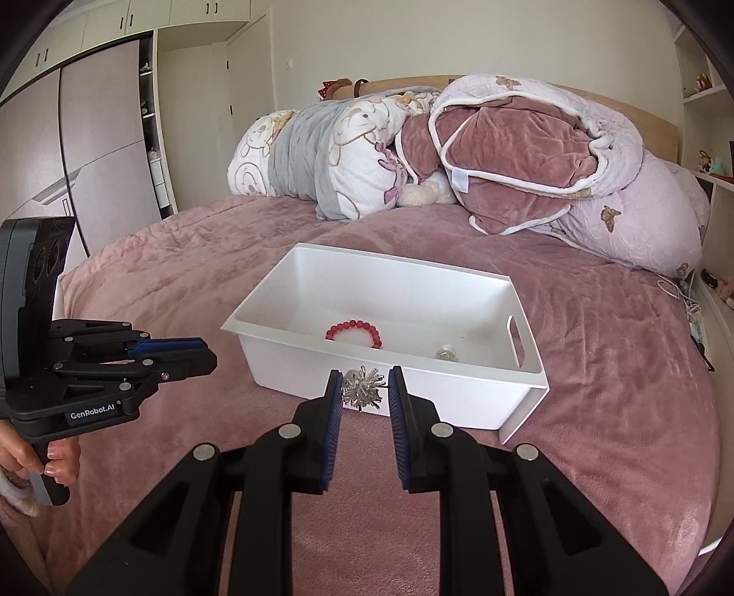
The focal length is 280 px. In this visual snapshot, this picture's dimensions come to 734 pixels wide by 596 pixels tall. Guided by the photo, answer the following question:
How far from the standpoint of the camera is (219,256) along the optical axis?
23.33 inches

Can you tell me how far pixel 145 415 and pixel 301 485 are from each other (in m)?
0.299

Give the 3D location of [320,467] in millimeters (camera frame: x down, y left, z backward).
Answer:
(46, 13, -69)

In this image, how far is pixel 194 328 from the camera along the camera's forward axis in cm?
33.3

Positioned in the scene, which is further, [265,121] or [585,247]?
[265,121]

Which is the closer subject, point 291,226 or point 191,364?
point 191,364

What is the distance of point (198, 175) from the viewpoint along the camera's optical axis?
2.224 m

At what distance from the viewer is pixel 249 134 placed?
104.6 cm

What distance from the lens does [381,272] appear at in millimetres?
356

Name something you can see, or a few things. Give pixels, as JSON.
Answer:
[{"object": "red bead bracelet", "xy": [353, 324]}, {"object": "spiky silver brooch", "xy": [363, 392]}, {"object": "wardrobe", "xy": [92, 138]}]

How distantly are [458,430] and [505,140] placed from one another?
69.1 cm

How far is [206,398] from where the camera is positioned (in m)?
0.271

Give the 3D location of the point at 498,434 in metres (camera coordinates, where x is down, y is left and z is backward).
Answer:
(0.136, -0.138, -0.250)

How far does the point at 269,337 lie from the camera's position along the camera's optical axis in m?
0.223

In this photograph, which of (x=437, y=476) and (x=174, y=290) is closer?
(x=437, y=476)

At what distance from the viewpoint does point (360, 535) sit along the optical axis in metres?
0.173

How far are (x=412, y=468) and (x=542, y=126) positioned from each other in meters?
0.765

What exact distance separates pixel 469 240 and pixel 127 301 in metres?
0.799
